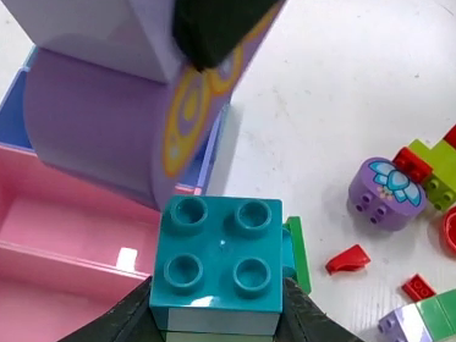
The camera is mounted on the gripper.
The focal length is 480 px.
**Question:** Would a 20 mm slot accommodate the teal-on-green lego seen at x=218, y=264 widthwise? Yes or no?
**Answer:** no

